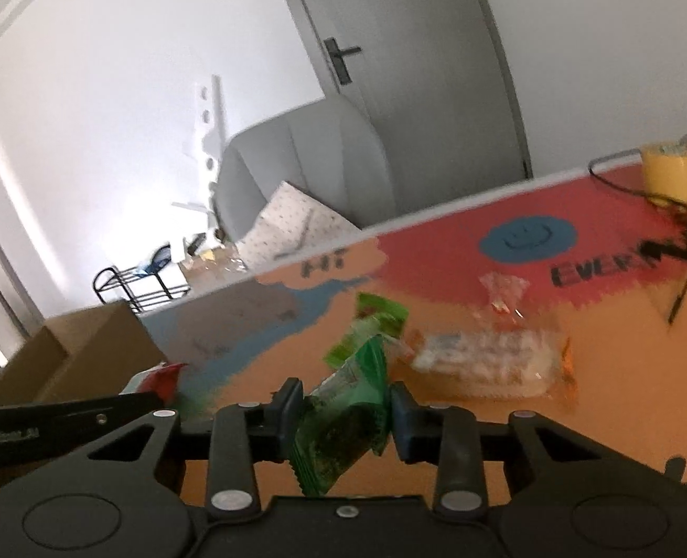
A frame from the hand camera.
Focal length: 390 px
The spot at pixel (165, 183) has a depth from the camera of 189.2 cm.
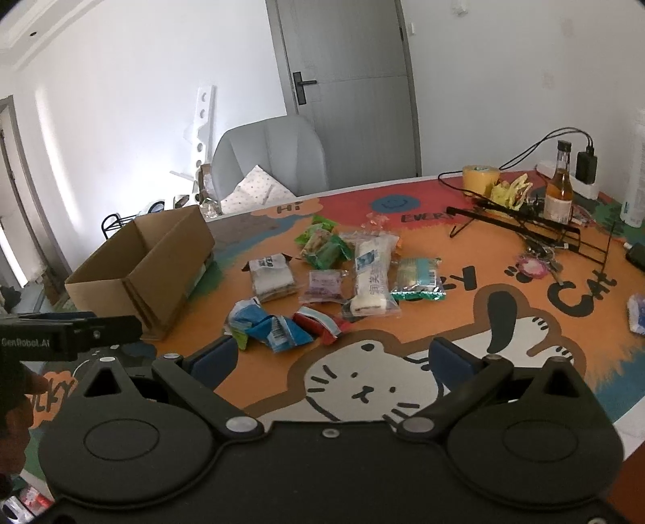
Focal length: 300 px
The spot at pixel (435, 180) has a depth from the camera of 64.9 cm.
